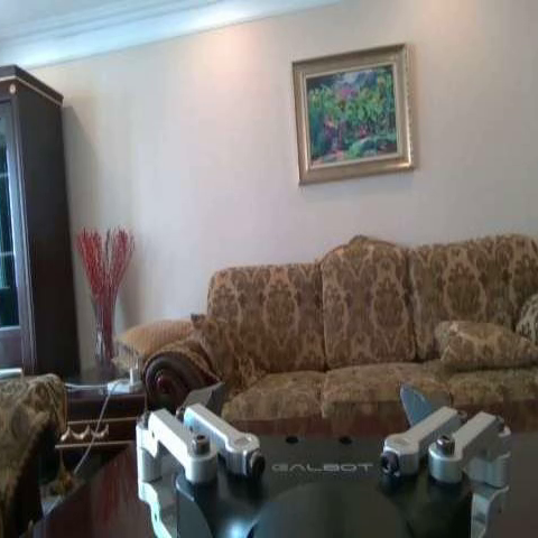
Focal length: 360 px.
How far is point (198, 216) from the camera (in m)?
2.634
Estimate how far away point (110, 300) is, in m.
2.547
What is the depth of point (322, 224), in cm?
253.2
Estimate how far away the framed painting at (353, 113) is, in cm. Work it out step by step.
True size: about 76.3 cm
Edges: (296, 118), (409, 110)
Size in the image = sqrt((409 - 296)^2 + (118 - 110)^2) = 113 px
Depth = focal length * true size / size in the image = 360 * 76.3 / 113 = 243.1 cm
